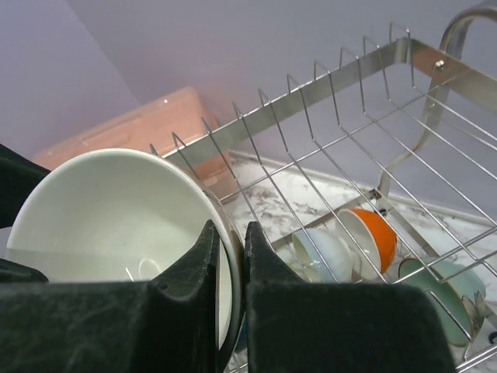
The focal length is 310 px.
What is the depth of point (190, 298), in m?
0.059
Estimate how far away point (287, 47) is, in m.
0.492
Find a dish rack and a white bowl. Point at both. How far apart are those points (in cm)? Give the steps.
Dish rack: at (449, 74), depth ≈ 28.2 cm
White bowl: at (334, 249), depth ≈ 44.7 cm
Offset across the image ≈ 20.6 cm
Depth offset = 44.7 − 28.2 = 16.5 cm
Total distance = √(offset across the image² + depth offset²) = √(20.6² + 16.5²) = 26.4 cm
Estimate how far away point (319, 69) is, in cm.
49.6
